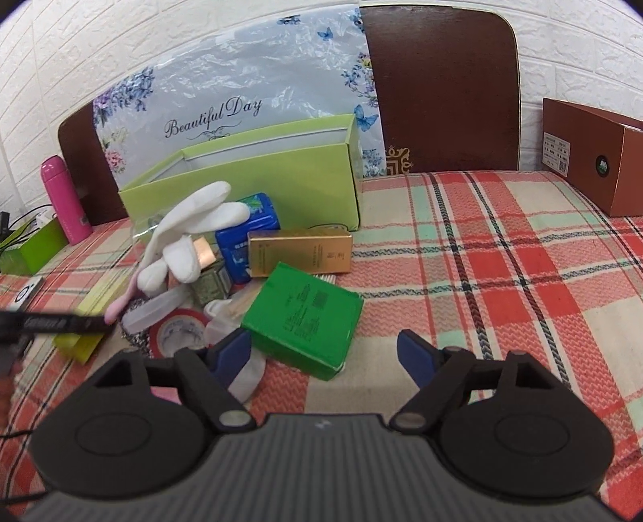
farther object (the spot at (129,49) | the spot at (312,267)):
the spot at (129,49)
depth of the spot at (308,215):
11.1 inches
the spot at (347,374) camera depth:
6.7 inches
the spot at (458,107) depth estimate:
13.1 inches
